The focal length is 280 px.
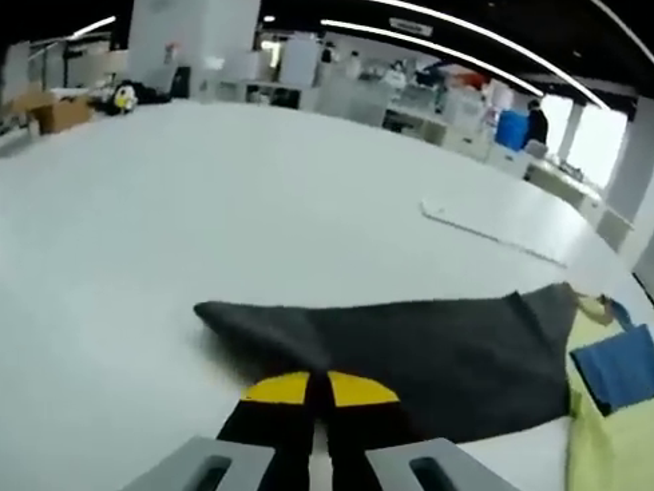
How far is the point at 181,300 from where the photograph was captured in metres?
0.181

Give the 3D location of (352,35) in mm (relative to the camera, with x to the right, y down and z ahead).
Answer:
(616, -4719, 5099)

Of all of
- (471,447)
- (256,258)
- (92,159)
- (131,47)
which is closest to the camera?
(471,447)

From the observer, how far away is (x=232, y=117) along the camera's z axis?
27.29 inches

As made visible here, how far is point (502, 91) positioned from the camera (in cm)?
473.7

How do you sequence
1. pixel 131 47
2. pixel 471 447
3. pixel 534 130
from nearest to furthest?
pixel 471 447 < pixel 131 47 < pixel 534 130

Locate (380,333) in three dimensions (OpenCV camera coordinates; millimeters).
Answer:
(36, 58, 181)

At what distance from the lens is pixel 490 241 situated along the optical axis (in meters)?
0.356

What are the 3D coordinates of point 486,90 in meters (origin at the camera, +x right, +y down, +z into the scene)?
(3.681, -3.575, 5.071)

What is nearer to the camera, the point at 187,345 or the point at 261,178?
the point at 187,345

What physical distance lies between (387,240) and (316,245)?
0.082 m

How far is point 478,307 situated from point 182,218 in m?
0.300

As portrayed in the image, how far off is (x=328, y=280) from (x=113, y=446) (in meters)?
0.196

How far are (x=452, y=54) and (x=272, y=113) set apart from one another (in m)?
6.392

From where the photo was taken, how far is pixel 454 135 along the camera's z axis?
196.5cm

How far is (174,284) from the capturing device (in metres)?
0.191

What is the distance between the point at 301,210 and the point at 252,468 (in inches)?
11.12

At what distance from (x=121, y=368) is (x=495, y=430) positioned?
0.240m

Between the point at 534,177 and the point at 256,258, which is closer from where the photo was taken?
the point at 256,258

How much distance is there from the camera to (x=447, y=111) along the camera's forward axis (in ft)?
6.792

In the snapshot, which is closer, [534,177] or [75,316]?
[75,316]

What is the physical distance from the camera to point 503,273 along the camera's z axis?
29.3cm

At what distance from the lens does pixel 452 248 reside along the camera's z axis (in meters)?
0.314
